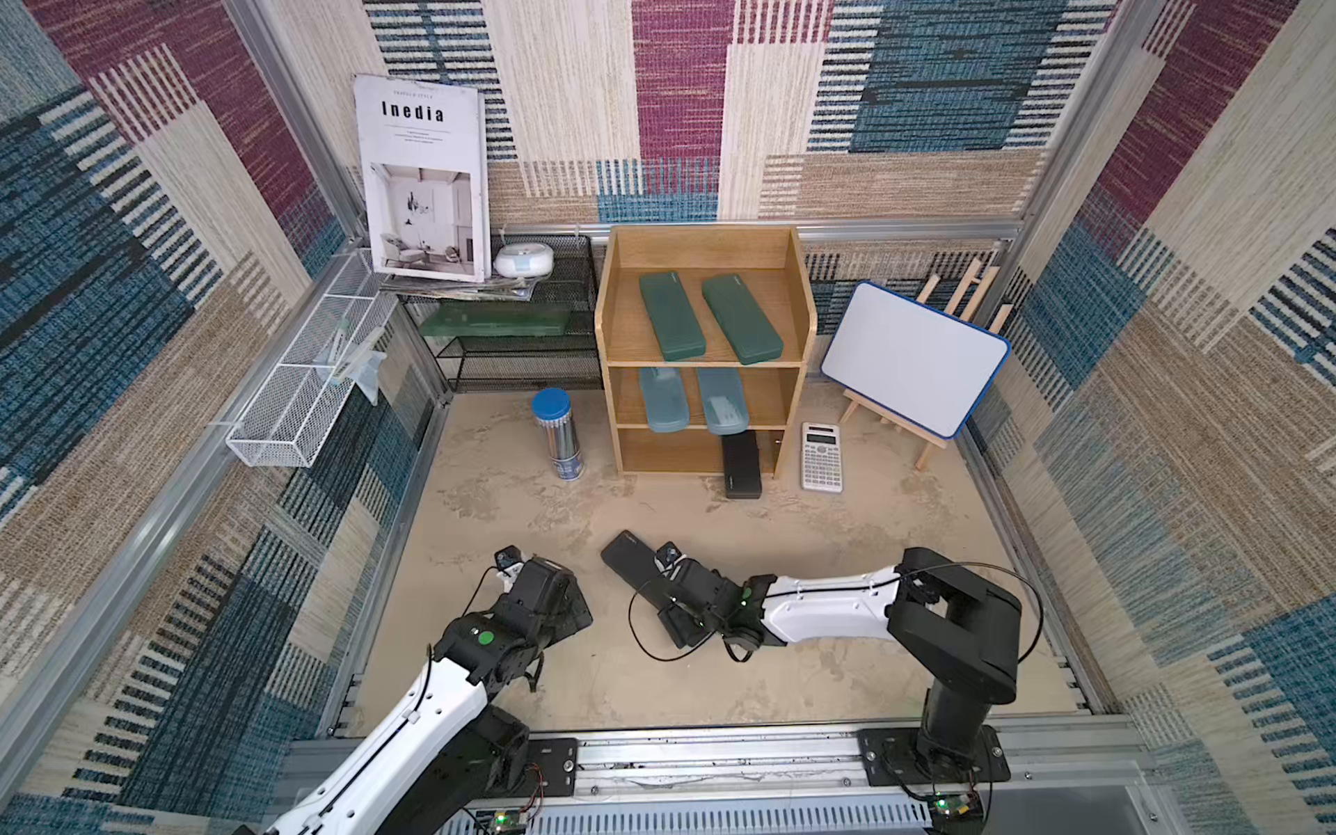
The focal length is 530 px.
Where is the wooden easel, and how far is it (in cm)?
(927, 441), 103.2 cm
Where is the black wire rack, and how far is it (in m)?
(471, 363), 1.202 m
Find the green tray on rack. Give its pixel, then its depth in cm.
(449, 319), 100.8 cm
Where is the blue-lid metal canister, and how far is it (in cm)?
(552, 405), 93.5 cm
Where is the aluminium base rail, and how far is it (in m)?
(525, 774), 0.735 m
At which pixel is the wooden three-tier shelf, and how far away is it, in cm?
(707, 332), 85.3 cm
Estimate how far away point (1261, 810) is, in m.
0.618
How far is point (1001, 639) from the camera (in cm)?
47.8
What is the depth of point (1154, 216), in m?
0.720
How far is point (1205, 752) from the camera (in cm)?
67.6
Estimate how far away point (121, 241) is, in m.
0.548
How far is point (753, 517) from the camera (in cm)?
101.2
